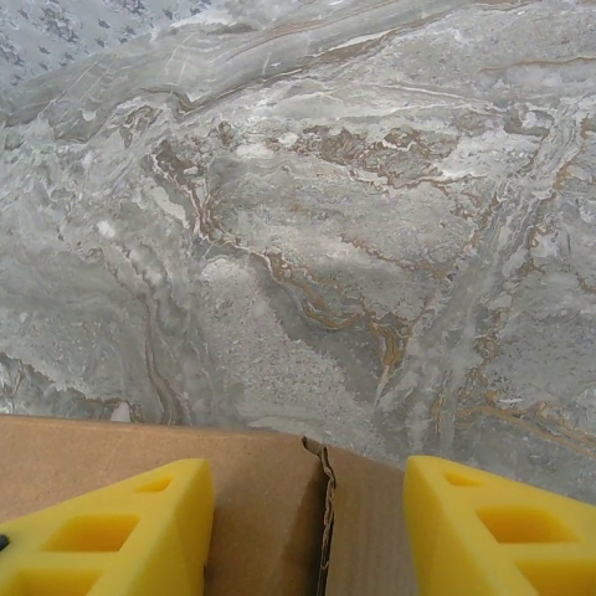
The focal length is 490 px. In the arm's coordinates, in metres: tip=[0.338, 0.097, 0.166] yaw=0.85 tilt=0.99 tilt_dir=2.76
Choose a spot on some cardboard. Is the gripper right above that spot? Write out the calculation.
Cardboard: pixel (309, 522)
Spot straight below the gripper: (312, 482)
Gap right in the image ≈ -0.002 m
Gap up in the image ≈ -0.007 m
Image right, in the arm's axes = (cos(yaw), sin(yaw)) = (cos(0.85), sin(0.85)) = (0.660, 0.751)
Image up, in the arm's axes = (-sin(yaw), cos(yaw)) = (-0.751, 0.660)
Move = gap right * image right + gap up * image up = -0.002 * (0.660, 0.751) + (-0.007) * (-0.751, 0.660) = (0.004, -0.006) m
Target = tip + move = (0.338, 0.097) + (0.004, -0.006) = (0.342, 0.091) m
Length of the move = sqrt(0.004^2 + (-0.006)^2) = 0.007 m
Lined up (within 0.02 m)? 0.007 < 0.02, so yes
